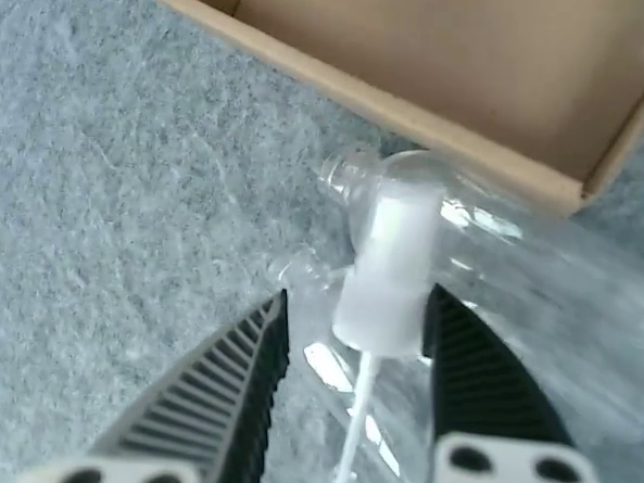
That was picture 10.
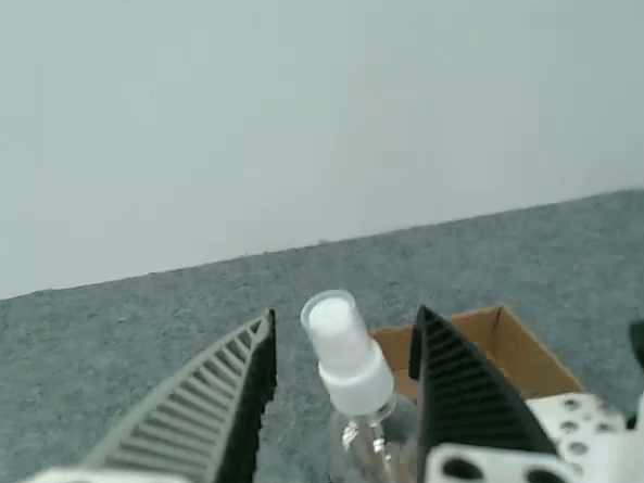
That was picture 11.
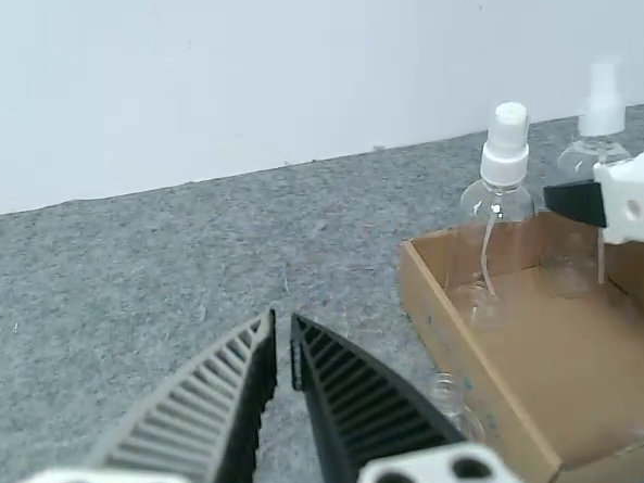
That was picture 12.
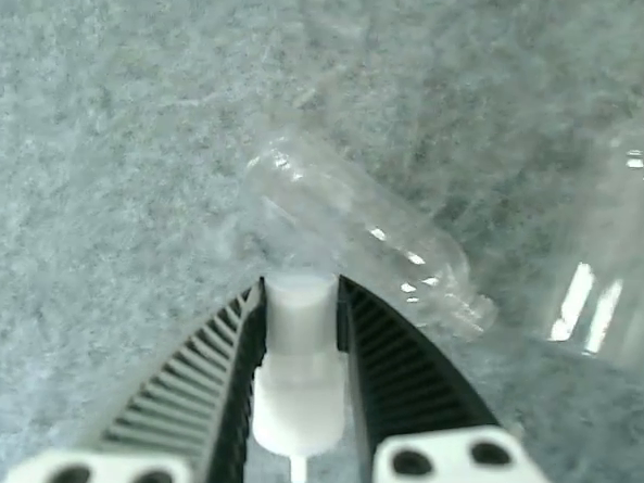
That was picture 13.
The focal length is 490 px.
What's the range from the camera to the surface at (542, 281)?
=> Roughly 8.0 in.
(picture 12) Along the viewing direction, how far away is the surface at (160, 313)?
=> 16.5 in from the camera.
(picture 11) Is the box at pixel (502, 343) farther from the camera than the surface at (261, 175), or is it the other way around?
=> The surface at (261, 175) is further.
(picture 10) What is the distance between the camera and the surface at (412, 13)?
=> 6.4 in, roughly.
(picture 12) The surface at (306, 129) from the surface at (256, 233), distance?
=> I get 5.7 in.
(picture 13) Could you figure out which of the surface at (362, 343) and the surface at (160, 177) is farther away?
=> The surface at (160, 177), I'd say.
